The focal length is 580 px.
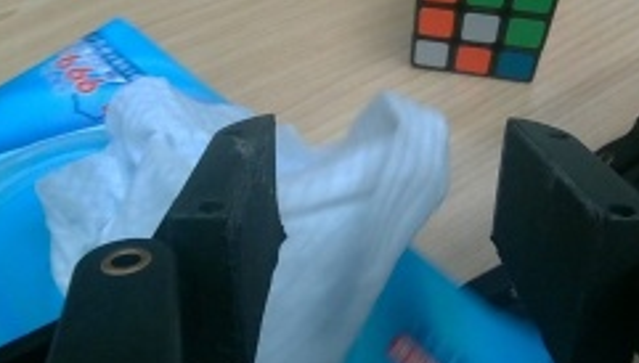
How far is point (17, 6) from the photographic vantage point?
0.324 metres

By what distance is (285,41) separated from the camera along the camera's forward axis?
28.6cm

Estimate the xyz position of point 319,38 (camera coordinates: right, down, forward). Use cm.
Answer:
(0.0, -7.2, 28.5)

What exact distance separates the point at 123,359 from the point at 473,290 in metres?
0.133

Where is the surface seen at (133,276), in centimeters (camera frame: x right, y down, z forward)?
(-2.1, 1.1, 6.7)

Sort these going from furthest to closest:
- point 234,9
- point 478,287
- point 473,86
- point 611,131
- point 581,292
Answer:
point 234,9, point 473,86, point 611,131, point 478,287, point 581,292

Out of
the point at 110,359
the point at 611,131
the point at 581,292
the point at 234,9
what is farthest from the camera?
the point at 234,9

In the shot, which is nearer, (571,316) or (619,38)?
(571,316)

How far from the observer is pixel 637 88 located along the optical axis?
247 millimetres

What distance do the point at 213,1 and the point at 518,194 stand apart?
0.253 meters

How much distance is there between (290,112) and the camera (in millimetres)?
258

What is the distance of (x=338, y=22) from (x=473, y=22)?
79mm

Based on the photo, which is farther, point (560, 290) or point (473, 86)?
point (473, 86)

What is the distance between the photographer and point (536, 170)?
8.9 cm

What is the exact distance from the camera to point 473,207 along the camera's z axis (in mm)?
222

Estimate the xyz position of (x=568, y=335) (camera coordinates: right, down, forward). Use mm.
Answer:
(34, 21, 79)

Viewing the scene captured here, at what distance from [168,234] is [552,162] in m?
0.056

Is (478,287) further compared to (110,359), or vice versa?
(478,287)

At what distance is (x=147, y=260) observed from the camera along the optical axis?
0.070 meters

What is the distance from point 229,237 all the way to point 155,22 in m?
0.259

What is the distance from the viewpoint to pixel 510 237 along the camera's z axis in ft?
0.330

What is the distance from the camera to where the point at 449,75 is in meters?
0.263
